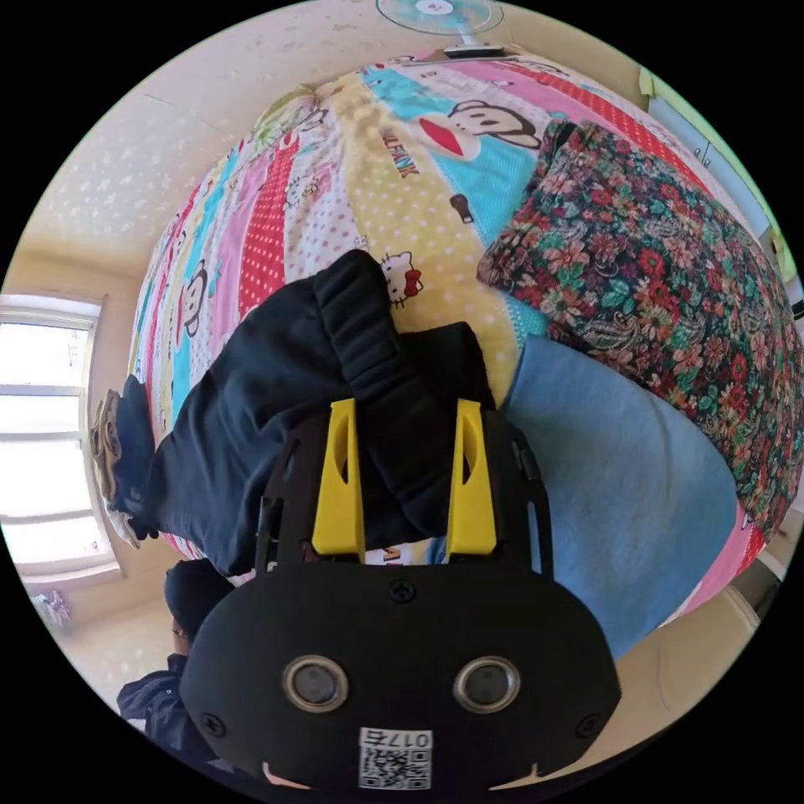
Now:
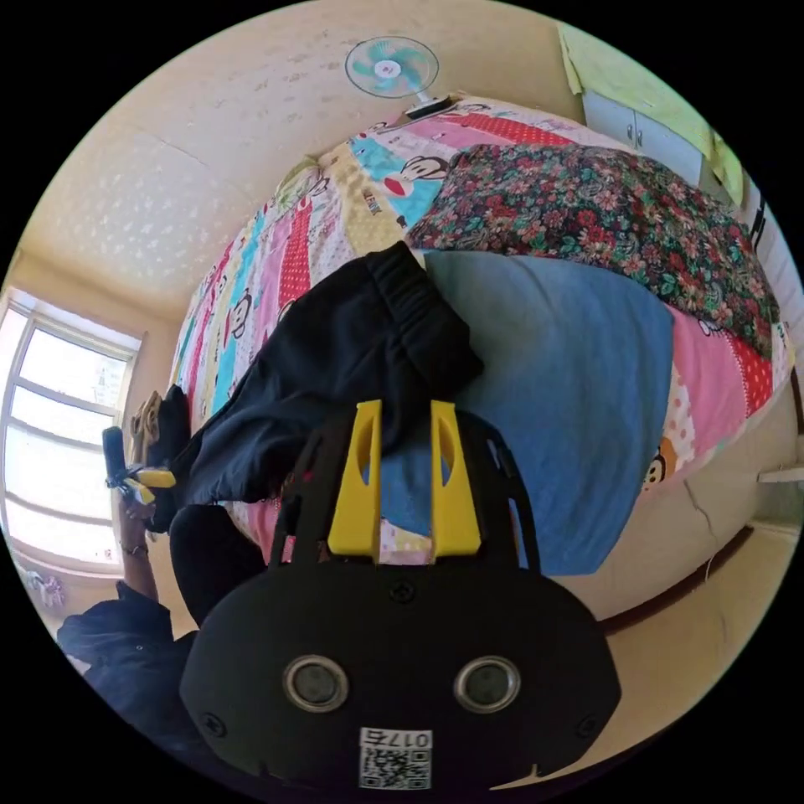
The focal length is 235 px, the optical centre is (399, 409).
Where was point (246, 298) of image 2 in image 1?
[201, 275]
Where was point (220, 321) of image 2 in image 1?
[173, 300]
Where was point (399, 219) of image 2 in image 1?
[457, 200]
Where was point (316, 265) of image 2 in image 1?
[296, 251]
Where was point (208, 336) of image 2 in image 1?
[162, 317]
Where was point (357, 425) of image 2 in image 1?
moved
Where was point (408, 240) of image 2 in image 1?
[488, 272]
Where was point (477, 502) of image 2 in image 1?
on the gripper
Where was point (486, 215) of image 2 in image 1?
[637, 288]
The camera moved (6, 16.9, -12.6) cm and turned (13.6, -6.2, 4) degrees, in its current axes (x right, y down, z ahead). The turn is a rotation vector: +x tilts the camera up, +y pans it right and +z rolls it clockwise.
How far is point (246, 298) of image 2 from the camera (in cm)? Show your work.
In image 1: (201, 275)
Lens distortion: too large to triangulate
Depth: about 57.0 cm
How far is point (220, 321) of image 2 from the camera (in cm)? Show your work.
In image 1: (173, 300)
Lens distortion: too large to triangulate
Depth: about 64.7 cm
